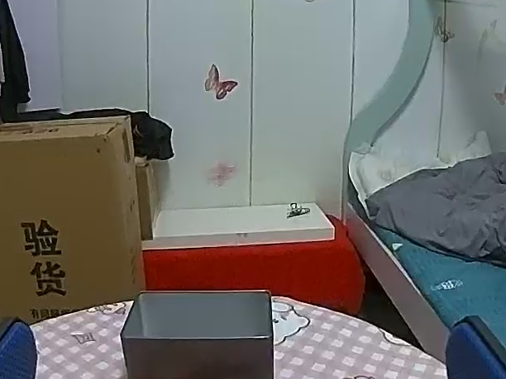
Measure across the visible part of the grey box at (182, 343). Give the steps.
True size ≈ 14.0 cm
Endpoints: (122, 344), (273, 342)
Apparent size = √((273 − 122)² + (344 − 342)²) = 151 px
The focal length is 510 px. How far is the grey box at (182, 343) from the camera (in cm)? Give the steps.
Distance = focal length × true size ÷ apparent size = 510 × 14.0 ÷ 151 = 47.3 cm
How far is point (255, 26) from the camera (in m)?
1.883
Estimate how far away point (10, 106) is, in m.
1.647
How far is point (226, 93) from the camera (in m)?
1.941
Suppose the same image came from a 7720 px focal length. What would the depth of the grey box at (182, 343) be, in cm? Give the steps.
Distance = focal length × true size ÷ apparent size = 7720 × 14.0 ÷ 151 = 715.8 cm
